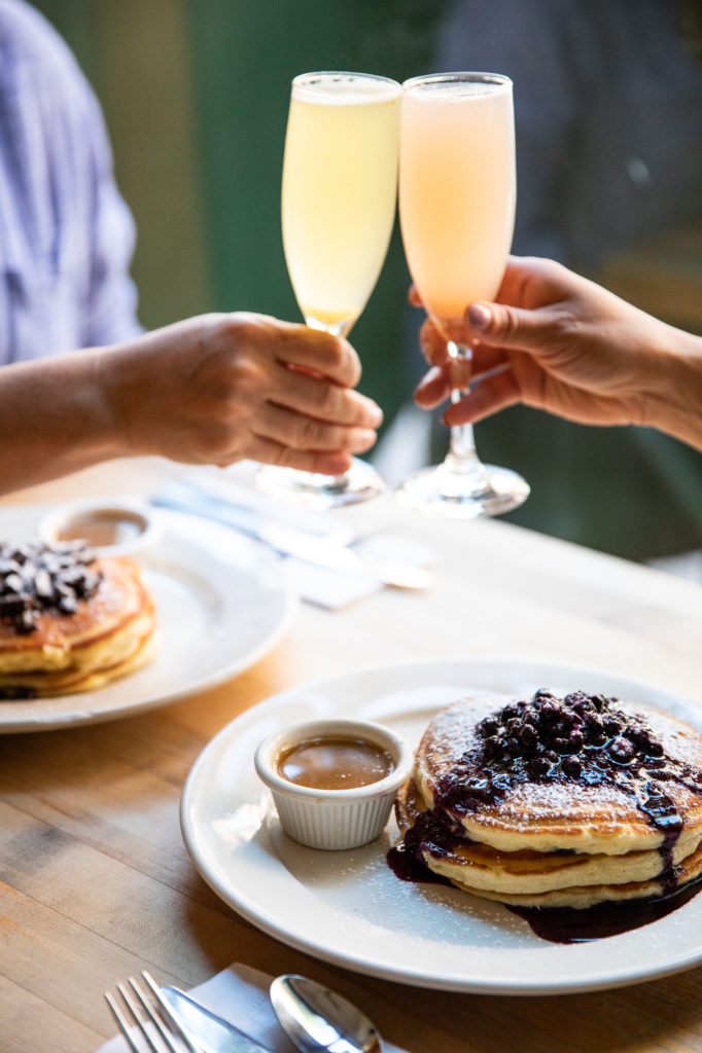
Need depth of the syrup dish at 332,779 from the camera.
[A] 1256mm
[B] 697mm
[B]
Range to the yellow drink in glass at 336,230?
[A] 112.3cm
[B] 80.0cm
[B]
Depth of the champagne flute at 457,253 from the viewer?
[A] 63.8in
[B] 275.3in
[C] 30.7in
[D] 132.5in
[C]
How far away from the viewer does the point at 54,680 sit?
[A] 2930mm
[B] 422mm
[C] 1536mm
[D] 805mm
[D]
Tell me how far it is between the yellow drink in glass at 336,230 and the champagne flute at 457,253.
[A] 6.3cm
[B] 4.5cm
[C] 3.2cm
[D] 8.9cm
[A]
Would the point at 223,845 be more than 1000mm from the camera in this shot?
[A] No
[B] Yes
[A]
